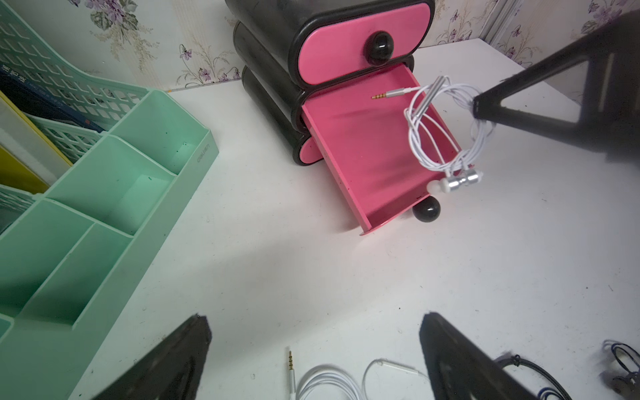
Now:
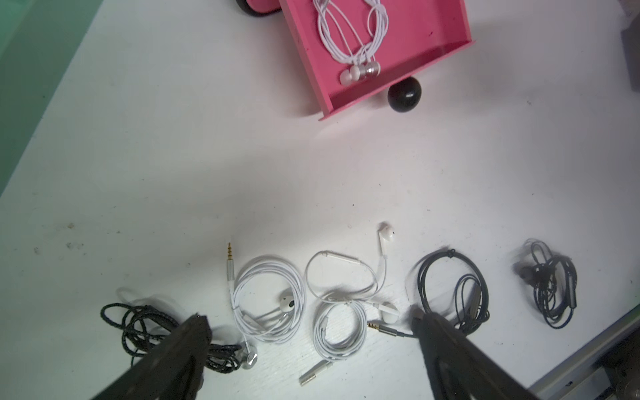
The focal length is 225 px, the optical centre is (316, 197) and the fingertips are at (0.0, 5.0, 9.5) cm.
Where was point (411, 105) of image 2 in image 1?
[434, 216]
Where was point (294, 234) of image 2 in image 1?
[347, 341]
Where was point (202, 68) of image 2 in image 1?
[268, 203]
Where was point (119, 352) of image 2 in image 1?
out of view
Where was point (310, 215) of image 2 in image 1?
[361, 320]
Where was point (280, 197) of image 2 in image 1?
[332, 303]
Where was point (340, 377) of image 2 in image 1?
out of view
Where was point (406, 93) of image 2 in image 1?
[428, 207]
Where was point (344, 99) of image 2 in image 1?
[378, 217]
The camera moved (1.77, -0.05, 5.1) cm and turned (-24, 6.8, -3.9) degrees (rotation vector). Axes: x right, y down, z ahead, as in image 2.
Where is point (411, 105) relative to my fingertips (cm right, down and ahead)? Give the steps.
Same point in image 1: (434, 216)
Lens distortion: small, but non-square pixels can throw off triangulation
Estimated depth ≈ 21.4 cm
Right of the camera ≈ 9.1 cm
Down from the camera ≈ -8.2 cm
Offset = (right, down, depth) - fingertips = (9.1, -8.2, 21.4) - (0.0, 5.0, 9.5) = (9.1, -13.2, 11.9) cm
Would closing now pinch that exact spot? no
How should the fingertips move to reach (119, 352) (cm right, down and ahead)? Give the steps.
Same point in image 1: out of view, so can't triangulate
Estimated depth ≈ 18.0 cm
Right of the camera ≈ -15.8 cm
Down from the camera ≈ 11.7 cm
Offset = (right, down, depth) - fingertips = (-15.8, 11.7, 18.0) - (0.0, 5.0, 9.5) = (-15.8, 6.7, 8.5) cm
Would closing now pinch that exact spot? no
